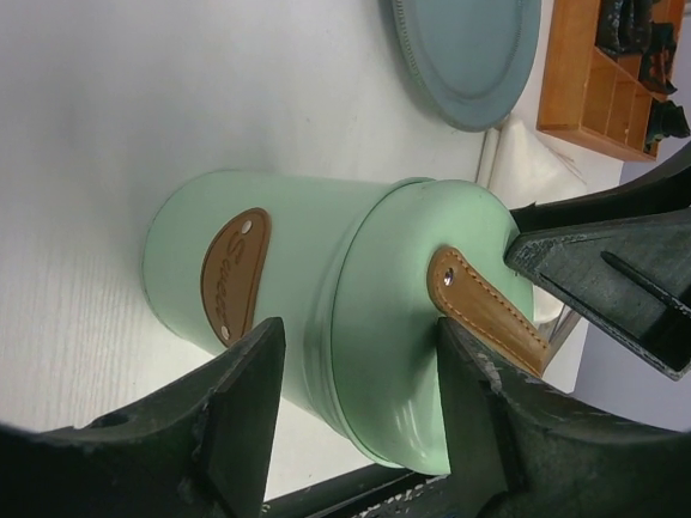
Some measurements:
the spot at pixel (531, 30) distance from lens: 44 centimeters
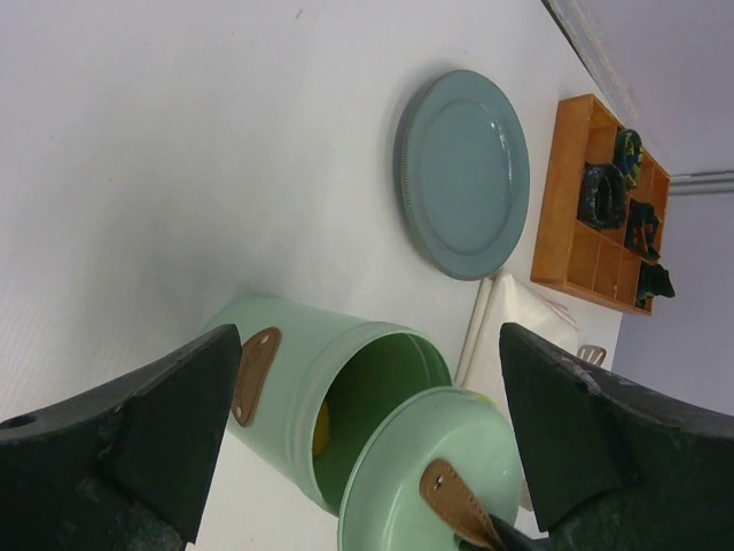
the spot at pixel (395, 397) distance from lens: 28 centimeters
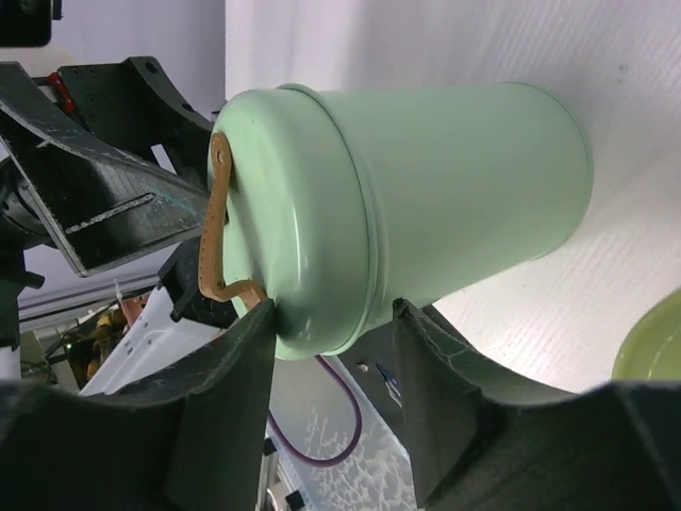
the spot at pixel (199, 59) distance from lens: 57 centimeters
